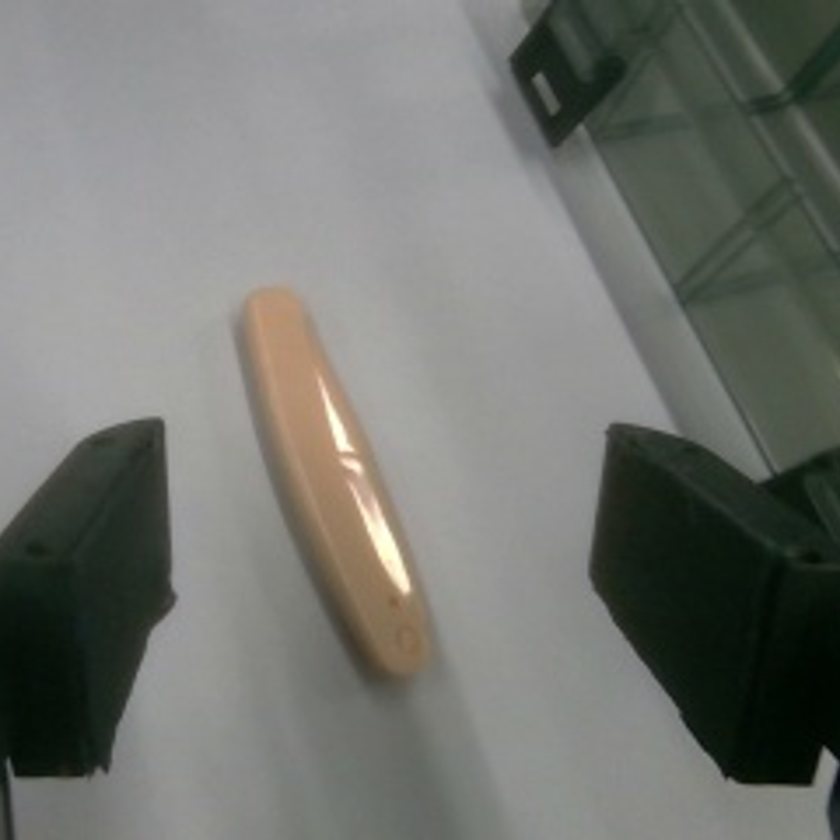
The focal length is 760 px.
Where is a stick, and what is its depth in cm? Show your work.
Pixel: (334, 474)
Endpoints: (254, 290), (401, 677)
Size in pixels = sqrt((401 - 254)^2 + (677 - 290)^2) = 414 px
Physical size: about 8.1 cm
Distance = focal length * physical size / size in pixels = 760 * 8.1 / 414 = 14.9 cm
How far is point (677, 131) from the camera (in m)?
0.160
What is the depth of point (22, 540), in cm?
6.9
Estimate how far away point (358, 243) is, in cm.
17.4
